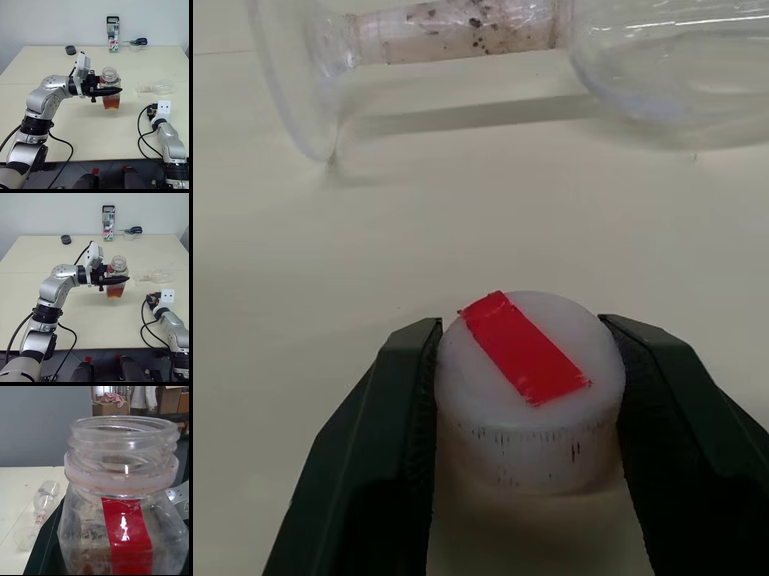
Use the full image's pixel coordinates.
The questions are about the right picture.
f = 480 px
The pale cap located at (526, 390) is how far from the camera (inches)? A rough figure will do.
3 in.

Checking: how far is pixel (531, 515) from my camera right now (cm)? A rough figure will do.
8 cm.

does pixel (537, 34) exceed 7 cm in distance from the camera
Yes.

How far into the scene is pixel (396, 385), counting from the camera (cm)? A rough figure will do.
7 cm.

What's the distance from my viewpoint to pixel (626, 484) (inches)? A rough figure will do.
3 in.

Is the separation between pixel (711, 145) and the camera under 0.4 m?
Yes.

